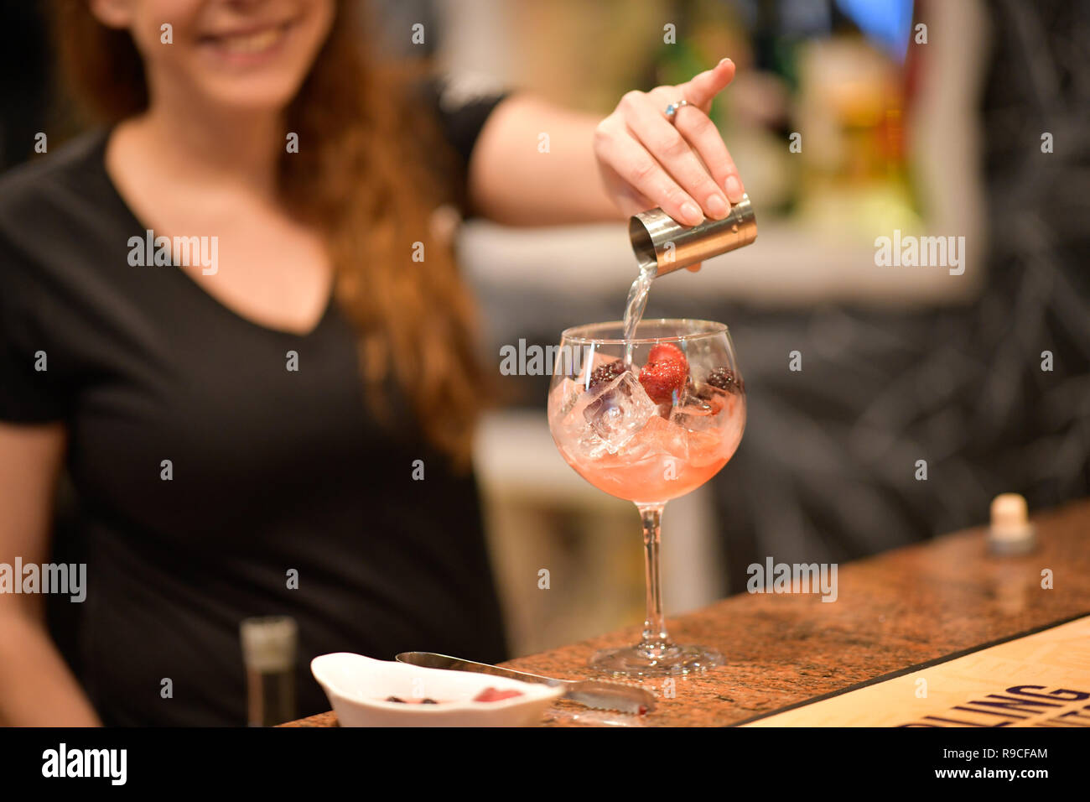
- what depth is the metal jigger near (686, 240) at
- Roughly 1025 mm from the viewpoint.
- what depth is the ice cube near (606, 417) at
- Roughly 982 mm from the viewpoint.
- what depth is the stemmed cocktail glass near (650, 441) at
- Roughly 977 mm from the viewpoint.
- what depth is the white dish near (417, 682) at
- Roughly 932 mm from the viewpoint.
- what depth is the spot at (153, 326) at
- Roughly 1330 mm from the viewpoint.
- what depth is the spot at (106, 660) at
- Roughly 1373 mm from the viewpoint.
